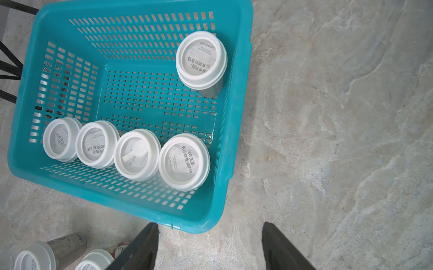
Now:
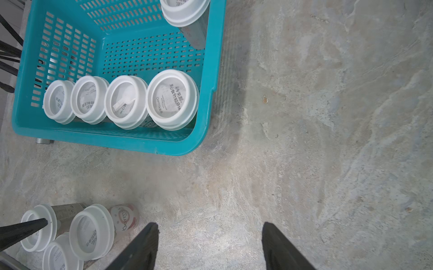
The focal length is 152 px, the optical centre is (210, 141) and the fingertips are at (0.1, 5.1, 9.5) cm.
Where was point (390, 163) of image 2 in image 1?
[367, 230]
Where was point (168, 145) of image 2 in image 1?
[185, 222]
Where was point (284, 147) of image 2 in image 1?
[281, 204]
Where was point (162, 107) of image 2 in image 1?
[174, 168]
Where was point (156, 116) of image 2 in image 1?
[168, 178]
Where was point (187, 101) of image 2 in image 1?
[199, 170]
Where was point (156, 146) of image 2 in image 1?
[172, 220]
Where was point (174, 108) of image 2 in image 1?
[185, 170]
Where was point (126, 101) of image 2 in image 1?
[136, 153]
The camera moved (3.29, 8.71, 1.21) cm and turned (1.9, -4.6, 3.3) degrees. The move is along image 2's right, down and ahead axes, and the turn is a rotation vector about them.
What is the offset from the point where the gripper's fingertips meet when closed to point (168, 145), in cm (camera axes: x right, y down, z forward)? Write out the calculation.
Same point in image 1: (185, 222)
Lens distortion: small, but non-square pixels can throw off triangulation
Depth ≈ 15.5 cm
Right of the camera = (x - centre x) * depth / focal length = (168 - 210) * 15.5 / 152 = -4.3 cm
Down from the camera = (y - centre y) * depth / focal length = (145 - 141) * 15.5 / 152 = 0.4 cm
Offset = (right, down, depth) - fingertips = (-4.3, 0.4, 15.5) - (0.1, 5.1, 9.5) = (-4.4, -4.7, 6.0) cm
Would closing now pinch that exact spot? no
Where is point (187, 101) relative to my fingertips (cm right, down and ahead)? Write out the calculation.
Same point in image 1: (199, 170)
Lens distortion: small
With the camera's turn undone = (199, 170) rotated by (-1.9, 4.6, -3.3) degrees = (213, 175)
Shift in y = 175 - 101 = 74 px
Pixels from centre = 175 - 141 = 34 px
Depth = (focal length * move down - pixels from centre * move ahead) / shift = (152 * 8.71 - 34 * 1.21) / 74 = (1323.92 - 41.14) / 74 = 1282.78 / 74 = 17.3 cm
Right of the camera ≈ -2.6 cm
Down from the camera ≈ -4.3 cm
Offset = (right, down, depth) - fingertips = (-2.6, -4.3, 17.3) - (0.1, 5.1, 9.5) = (-2.7, -9.4, 7.8) cm
Would closing now pinch that exact spot? no
